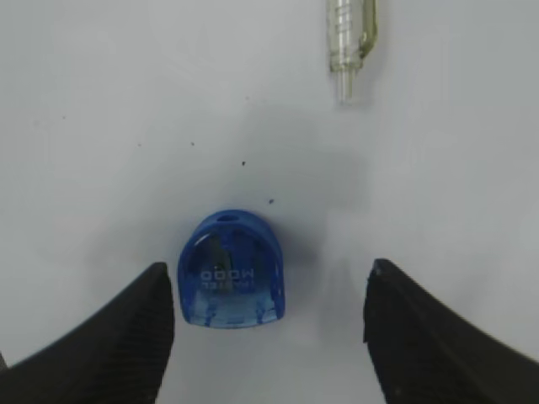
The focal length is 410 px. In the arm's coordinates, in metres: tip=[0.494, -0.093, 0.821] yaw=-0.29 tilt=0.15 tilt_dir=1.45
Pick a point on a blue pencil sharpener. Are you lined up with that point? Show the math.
Blue pencil sharpener: pixel (233, 273)
Going straight down, the gripper lands at: (267, 246)
Offset right in the image ≈ -0.011 m
Offset up in the image ≈ -0.009 m
Image right, in the arm's axes = (cos(yaw), sin(yaw)) = (cos(-0.29), sin(-0.29)) = (0.958, -0.286)
Image up, in the arm's axes = (-sin(yaw), cos(yaw)) = (0.286, 0.958)
Move = offset right * image right + offset up * image up = -0.011 * (0.958, -0.286) + (-0.009) * (0.286, 0.958) = (-0.013, -0.005) m
Goal = tip + move = (0.494, -0.093) + (-0.013, -0.005) = (0.481, -0.098) m
Length of the move = sqrt((-0.013)^2 + (-0.005)^2) = 0.014 m
Lined up (within 0.02 m)? 0.014 < 0.02, so yes
